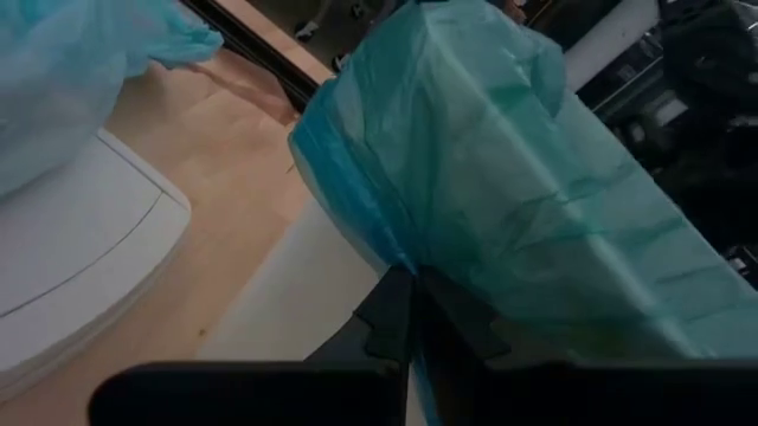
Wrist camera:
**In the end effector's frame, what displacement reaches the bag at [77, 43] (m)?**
left: 0.186, up: 0.075 and forward: 0.142

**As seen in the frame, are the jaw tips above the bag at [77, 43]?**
Nope

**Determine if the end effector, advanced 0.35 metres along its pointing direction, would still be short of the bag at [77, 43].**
Nope

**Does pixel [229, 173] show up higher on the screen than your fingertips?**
Yep

